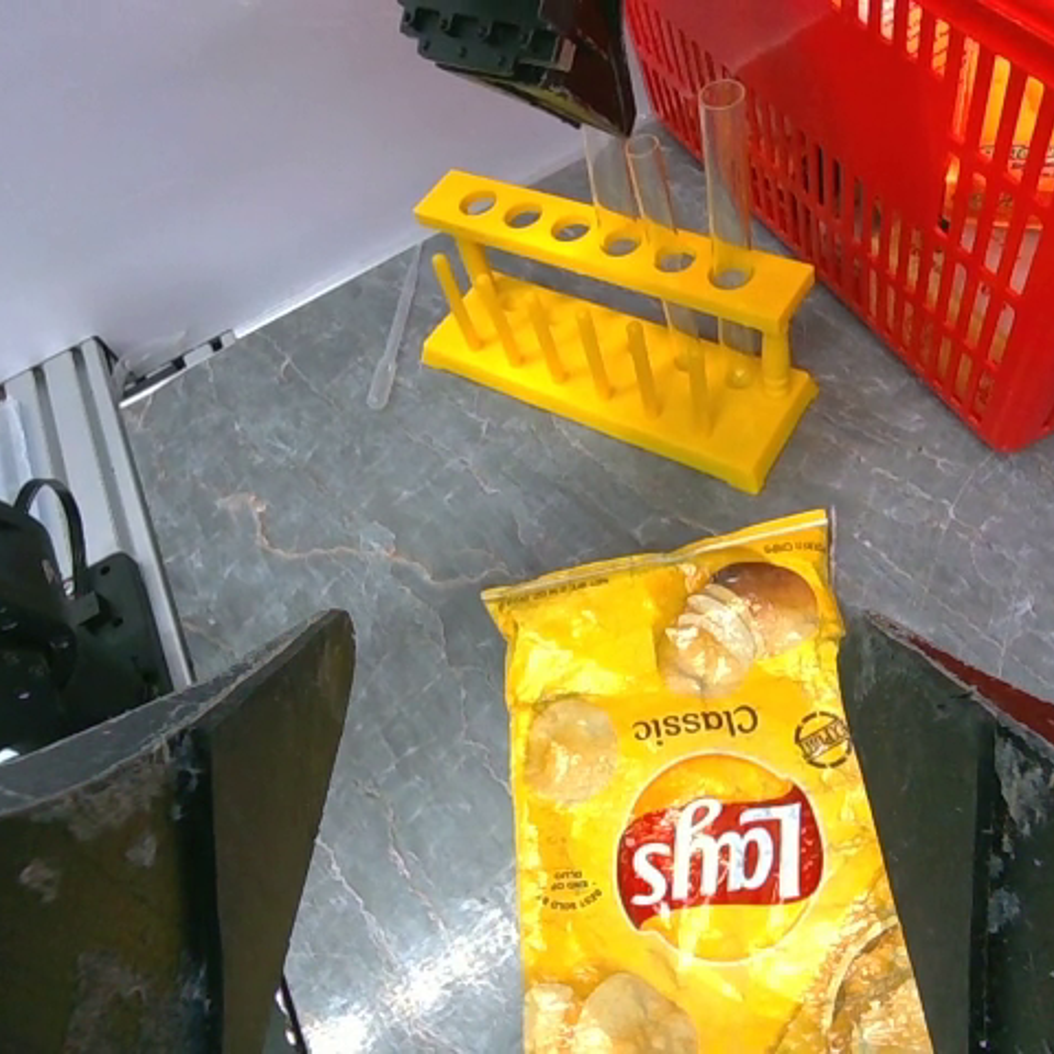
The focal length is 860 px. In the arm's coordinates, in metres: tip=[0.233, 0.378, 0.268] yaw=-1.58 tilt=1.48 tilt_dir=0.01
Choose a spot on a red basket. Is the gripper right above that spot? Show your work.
Red basket: pixel (1035, 286)
Spot straight below the gripper: (701, 898)
Offset right in the image ≈ 0.152 m
Offset up in the image ≈ 0.189 m
Image right, in the arm's axes = (cos(yaw), sin(yaw)) = (cos(-1.58), sin(-1.58)) = (-0.009, -1.000)
Image up, in the arm's axes = (-sin(yaw), cos(yaw)) = (1.000, -0.009)
Move = offset right × image right + offset up × image up = 0.152 × (-0.009, -1.000) + 0.189 × (1.000, -0.009) = (0.188, -0.154) m
Target = tip + move = (0.233, 0.378) + (0.188, -0.154) = (0.421, 0.224) m
Length of the move = √(0.188² + (-0.154)²) = 0.243 m
Lined up (within 0.02 m)? 0.243 ≥ 0.02, so no
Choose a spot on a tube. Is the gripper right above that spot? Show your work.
Tube: pixel (723, 97)
Spot straight below the gripper: (701, 898)
Offset right in the image ≈ 0.043 m
Offset up in the image ≈ 0.262 m
Image right, in the arm's axes = (cos(yaw), sin(yaw)) = (cos(-1.58), sin(-1.58)) = (-0.009, -1.000)
Image up, in the arm's axes = (-sin(yaw), cos(yaw)) = (1.000, -0.009)
Move = offset right × image right + offset up × image up = 0.043 × (-0.009, -1.000) + 0.262 × (1.000, -0.009) = (0.262, -0.045) m
Target = tip + move = (0.233, 0.378) + (0.262, -0.045) = (0.495, 0.333) m
Length of the move = √(0.262² + (-0.045)²) = 0.266 m
Lined up (within 0.02 m)? 0.266 ≥ 0.02, so no
